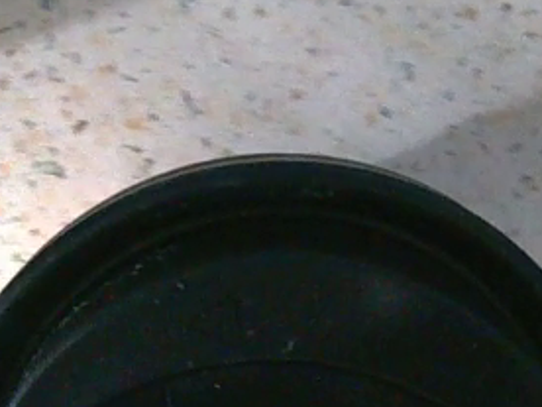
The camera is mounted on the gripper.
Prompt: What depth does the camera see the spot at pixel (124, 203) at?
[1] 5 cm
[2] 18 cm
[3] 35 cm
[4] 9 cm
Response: 4

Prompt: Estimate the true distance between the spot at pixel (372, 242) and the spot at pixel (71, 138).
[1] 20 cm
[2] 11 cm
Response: 2

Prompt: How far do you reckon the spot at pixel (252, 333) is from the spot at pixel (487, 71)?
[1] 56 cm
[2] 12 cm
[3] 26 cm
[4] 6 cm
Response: 2

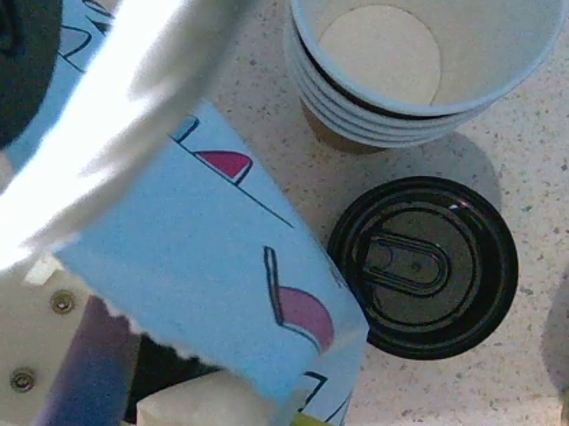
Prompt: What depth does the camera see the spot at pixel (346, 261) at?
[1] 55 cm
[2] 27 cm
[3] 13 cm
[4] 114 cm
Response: 2

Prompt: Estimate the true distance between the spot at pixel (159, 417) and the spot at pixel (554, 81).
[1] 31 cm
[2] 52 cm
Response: 1

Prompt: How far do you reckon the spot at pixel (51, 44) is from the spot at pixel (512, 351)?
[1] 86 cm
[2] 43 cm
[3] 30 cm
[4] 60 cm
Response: 3

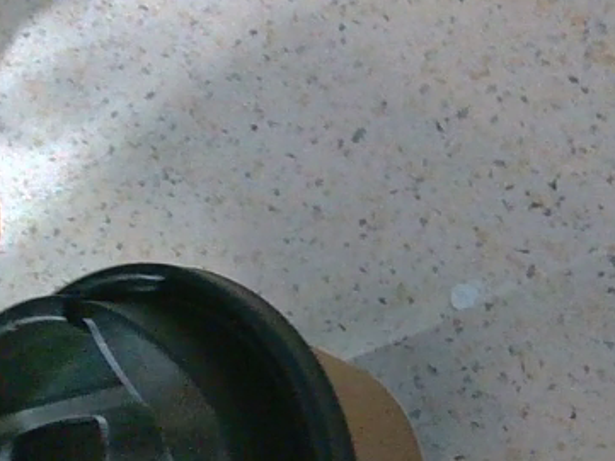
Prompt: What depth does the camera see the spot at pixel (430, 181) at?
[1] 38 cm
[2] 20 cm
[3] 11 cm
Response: 2

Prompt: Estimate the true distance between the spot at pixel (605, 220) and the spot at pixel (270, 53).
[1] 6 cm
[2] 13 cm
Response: 2

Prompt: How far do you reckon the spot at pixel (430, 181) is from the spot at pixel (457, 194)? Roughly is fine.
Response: 1 cm

